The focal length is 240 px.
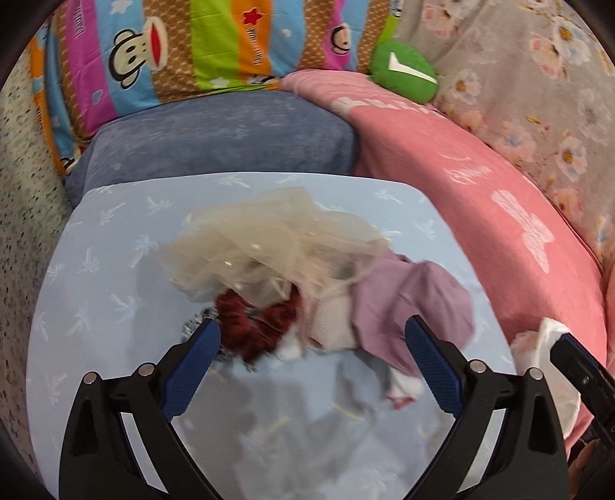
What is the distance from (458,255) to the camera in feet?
1.10

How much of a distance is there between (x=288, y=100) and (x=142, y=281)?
2.345 feet

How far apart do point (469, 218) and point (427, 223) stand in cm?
13.0

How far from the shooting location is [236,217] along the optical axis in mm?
184

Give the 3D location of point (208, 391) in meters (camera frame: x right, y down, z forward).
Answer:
(-0.092, 0.123, 0.166)

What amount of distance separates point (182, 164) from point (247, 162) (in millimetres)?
146

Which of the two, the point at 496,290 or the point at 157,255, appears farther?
the point at 496,290

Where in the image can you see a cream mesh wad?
(265, 239)

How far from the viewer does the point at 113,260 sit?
21.9 cm

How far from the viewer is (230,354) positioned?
0.17 meters

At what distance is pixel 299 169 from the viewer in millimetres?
584

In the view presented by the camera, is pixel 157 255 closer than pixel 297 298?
No

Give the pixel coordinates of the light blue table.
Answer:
(96, 269)

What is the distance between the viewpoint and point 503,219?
36.4 cm

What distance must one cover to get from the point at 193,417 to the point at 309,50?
3.379 ft

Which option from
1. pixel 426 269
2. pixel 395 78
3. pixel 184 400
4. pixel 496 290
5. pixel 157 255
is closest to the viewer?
pixel 184 400

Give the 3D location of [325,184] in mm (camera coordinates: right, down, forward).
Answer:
(21, -109, 374)

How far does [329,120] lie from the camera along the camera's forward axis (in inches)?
23.43

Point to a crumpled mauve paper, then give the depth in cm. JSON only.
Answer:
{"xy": [415, 304], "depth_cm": 19.6}

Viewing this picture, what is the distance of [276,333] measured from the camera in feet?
0.59
